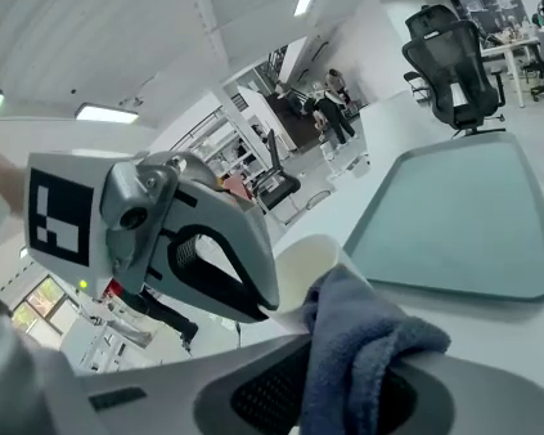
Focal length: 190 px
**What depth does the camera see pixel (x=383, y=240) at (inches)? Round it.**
Pixel (x=383, y=240) sits about 9 inches away.

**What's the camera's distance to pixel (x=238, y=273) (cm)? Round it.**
Roughly 14 centimetres from the viewpoint.

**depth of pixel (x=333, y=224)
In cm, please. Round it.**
35 centimetres.

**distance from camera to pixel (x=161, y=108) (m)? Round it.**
Maybe 3.26 metres.

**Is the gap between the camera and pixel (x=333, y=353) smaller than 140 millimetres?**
yes

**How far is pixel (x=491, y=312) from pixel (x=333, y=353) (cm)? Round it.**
About 13 centimetres apart.

